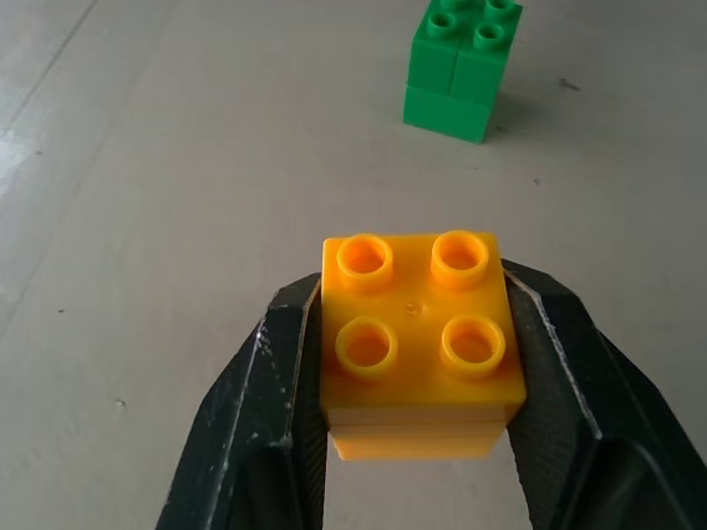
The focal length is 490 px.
point (374, 241) camera distance (cm) = 9
distant one of point (588, 336), point (334, 108) = point (334, 108)
point (264, 227) z-depth (cm) = 16
measured depth of point (458, 307) (cm) = 8
sensor-to-point (3, 307) distance (cm) = 15
